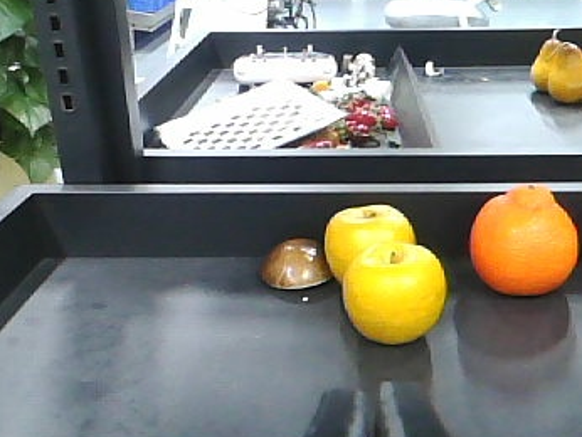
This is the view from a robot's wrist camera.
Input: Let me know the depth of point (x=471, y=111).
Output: 126.0 centimeters
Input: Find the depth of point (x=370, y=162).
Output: 89.4 centimeters
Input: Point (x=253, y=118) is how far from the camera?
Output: 114.6 centimeters
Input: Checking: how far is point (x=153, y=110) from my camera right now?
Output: 119.3 centimeters
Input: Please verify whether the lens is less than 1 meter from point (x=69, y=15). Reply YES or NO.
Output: YES
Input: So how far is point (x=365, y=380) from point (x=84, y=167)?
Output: 39.6 centimeters
